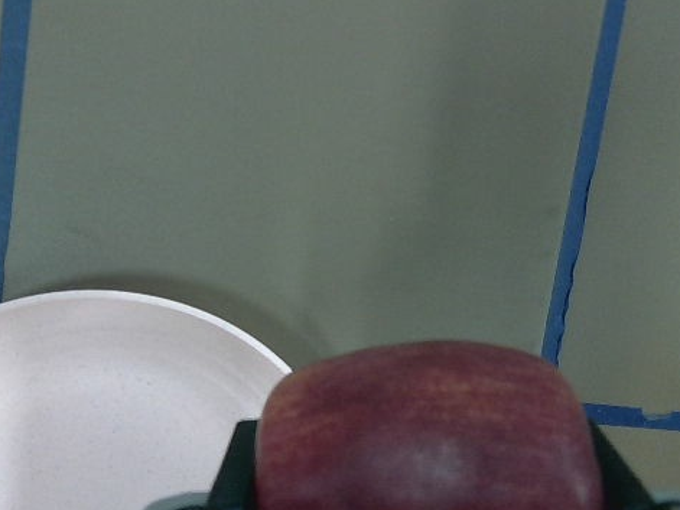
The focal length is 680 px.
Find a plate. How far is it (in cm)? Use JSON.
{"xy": [58, 409], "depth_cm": 26.5}
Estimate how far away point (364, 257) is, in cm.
29.0
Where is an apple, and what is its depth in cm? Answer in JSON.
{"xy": [430, 486], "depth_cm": 11.6}
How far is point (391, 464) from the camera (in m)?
0.12
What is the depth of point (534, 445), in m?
0.12
